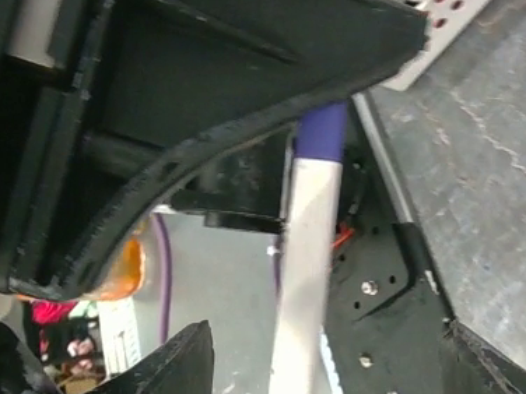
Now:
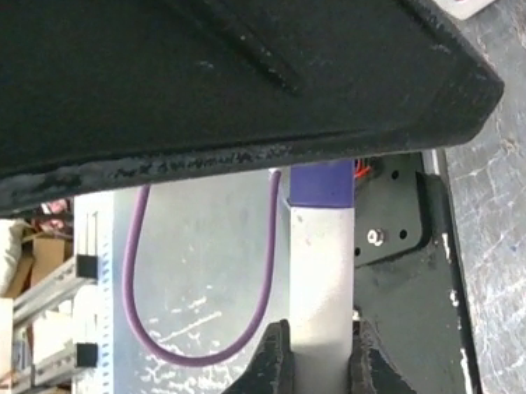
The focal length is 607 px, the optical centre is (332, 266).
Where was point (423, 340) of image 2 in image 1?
[429, 368]
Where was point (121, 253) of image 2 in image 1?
hidden
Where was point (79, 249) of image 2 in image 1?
[111, 370]
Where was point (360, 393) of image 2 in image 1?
on the gripper
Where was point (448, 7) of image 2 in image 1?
[387, 83]
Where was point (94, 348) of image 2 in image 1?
out of view
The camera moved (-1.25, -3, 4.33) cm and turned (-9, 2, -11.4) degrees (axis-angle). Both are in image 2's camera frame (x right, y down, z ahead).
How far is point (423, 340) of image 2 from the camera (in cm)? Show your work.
In image 1: (429, 368)
Lens distortion: small
With the camera's turn undone = (429, 368) rotated by (9, -2, 11.4) degrees = (394, 287)
Disparity in y = 287 − 340 = -53 px
Pixels from centre = 287 − 266 = 21 px
Depth = (focal length × move down − pixels from centre × move ahead) ÷ disparity = (607 × (-3) − 21 × 4.33) ÷ (-53) = (-1821 − 90.93) ÷ (-53) = -1911.93 ÷ (-53) = 36.1 cm
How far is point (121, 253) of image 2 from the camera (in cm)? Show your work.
In image 1: hidden, so can't triangulate
Depth by eye ≈ 68.7 cm
